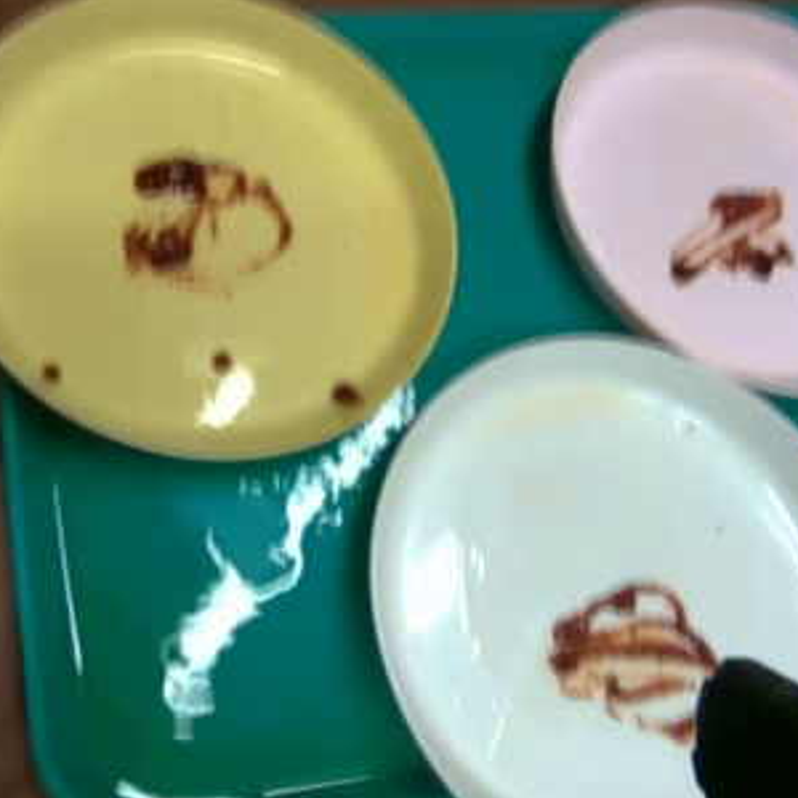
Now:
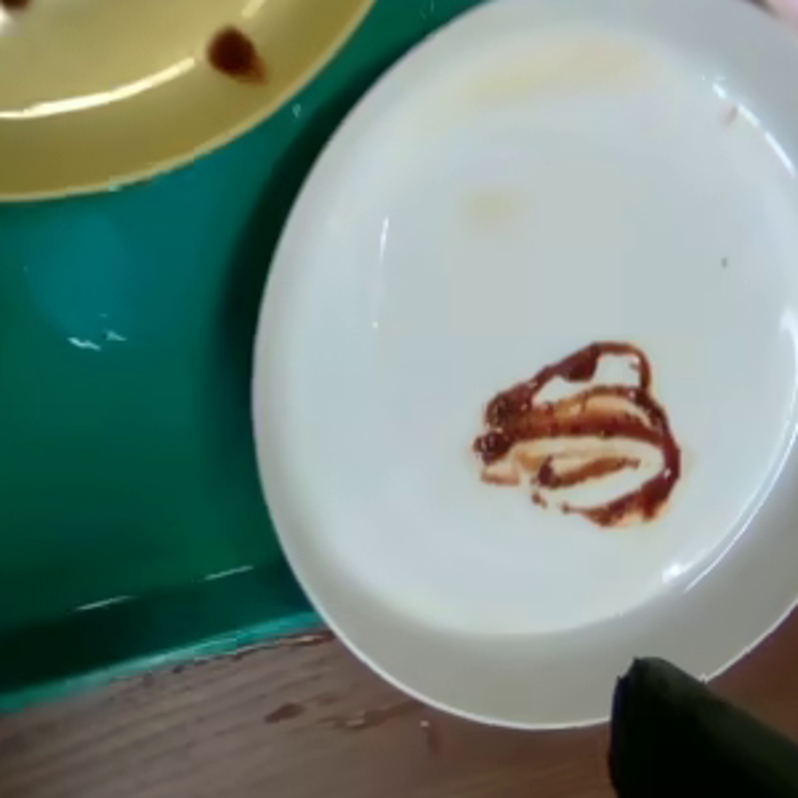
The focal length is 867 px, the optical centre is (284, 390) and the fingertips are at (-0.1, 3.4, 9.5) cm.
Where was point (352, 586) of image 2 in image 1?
[469, 776]
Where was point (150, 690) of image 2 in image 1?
out of view
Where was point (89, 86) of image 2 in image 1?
[261, 412]
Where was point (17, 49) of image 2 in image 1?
[222, 392]
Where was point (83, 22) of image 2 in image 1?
[259, 378]
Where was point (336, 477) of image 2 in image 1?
[442, 679]
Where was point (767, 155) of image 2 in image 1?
[727, 452]
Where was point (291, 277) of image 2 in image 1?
[390, 539]
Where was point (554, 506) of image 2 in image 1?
[629, 720]
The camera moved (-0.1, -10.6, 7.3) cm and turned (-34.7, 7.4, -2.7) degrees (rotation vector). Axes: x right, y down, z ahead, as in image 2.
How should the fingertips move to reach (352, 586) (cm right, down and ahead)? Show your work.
Same point in image 1: (469, 776)
Lens distortion: small
With the camera's turn undone = (469, 776) rotated by (34.7, -7.4, 2.7) degrees = (338, 229)
Disparity in y = 229 - 586 = -357 px
Pixels from centre = 229 - 390 = -161 px
Depth = (focal length · move down - pixels from centre · move ahead) / disparity = (867 · (-10.6) - (-161) · 7.3) / (-357) = (-9190.2 - (-1175.3)) / (-357) = -8014.9 / (-357) = 22.5 cm
Right of the camera = (x - centre x) · depth / focal length = (352 - 284) · 22.5 / 867 = 1.8 cm
Down from the camera = (y - centre y) · depth / focal length = (586 - 390) · 22.5 / 867 = 5.1 cm
From the fingertips = (right, down, depth) - fingertips = (1.8, 5.1, 22.5) - (-0.1, 3.4, 9.5) = (1.9, 1.7, 13.0) cm
Would the fingertips close on that exact spot? no
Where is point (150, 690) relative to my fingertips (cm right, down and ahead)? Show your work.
Same point in image 1: out of view, so can't triangulate
Depth by eye ≈ 23.4 cm
Right of the camera = (x - centre x) · depth / focal length = (150 - 284) · 23.4 / 867 = -3.6 cm
Down from the camera = (y - centre y) · depth / focal length = (690 - 390) · 23.4 / 867 = 8.1 cm
From the fingertips = (right, down, depth) - fingertips = (-3.6, 8.1, 23.4) - (-0.1, 3.4, 9.5) = (-3.5, 4.7, 13.9) cm
Would the fingertips close on that exact spot? no
